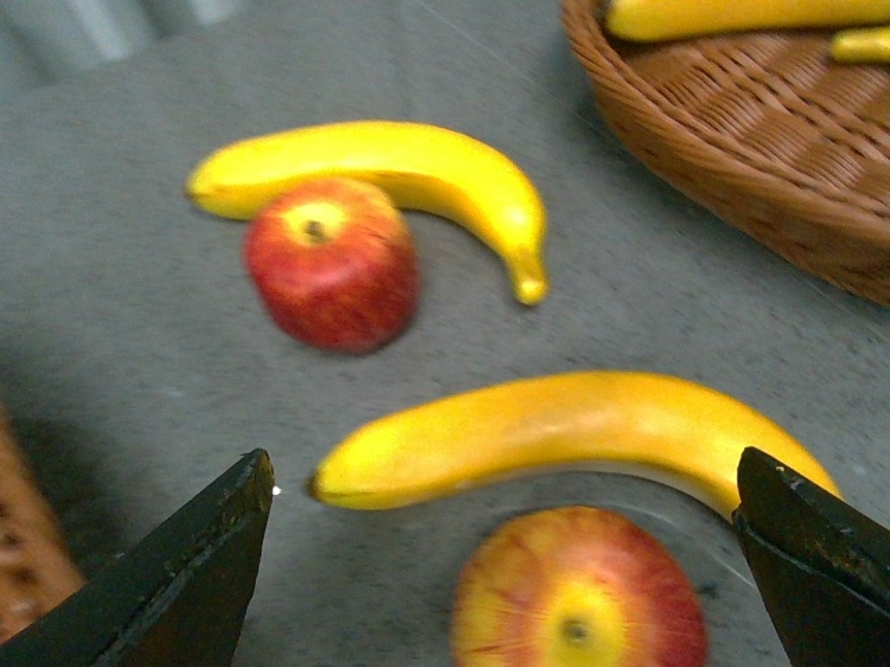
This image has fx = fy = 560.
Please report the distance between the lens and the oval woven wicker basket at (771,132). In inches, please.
about 11.8in
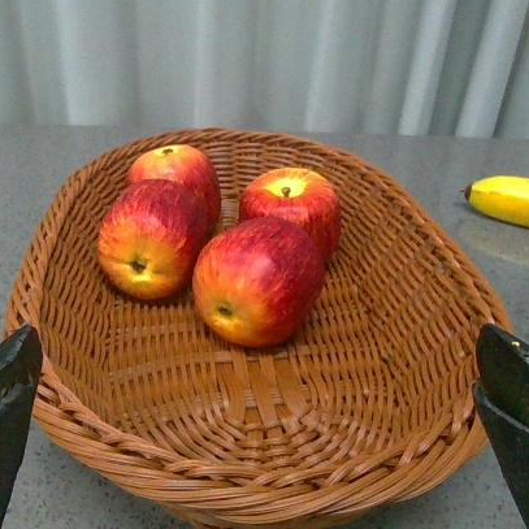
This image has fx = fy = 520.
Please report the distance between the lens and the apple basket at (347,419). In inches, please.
about 9.9in
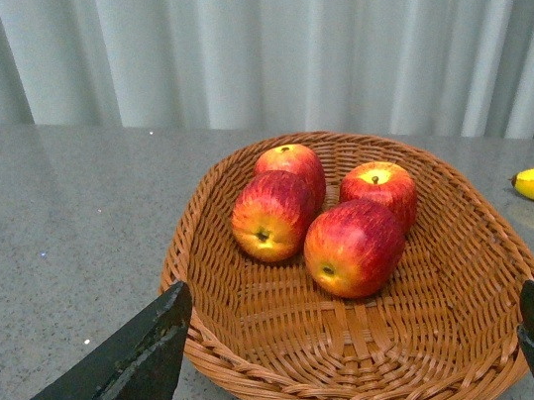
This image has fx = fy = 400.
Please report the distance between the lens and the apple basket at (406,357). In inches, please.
about 9.8in
